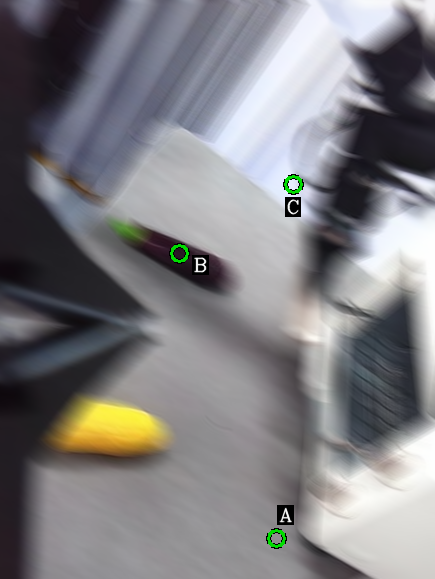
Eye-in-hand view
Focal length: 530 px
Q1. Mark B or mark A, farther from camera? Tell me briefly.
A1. The farther one is mark B.

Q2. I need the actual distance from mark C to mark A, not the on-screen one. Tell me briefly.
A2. ~50.3 inches

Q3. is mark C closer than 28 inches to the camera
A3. Nope.

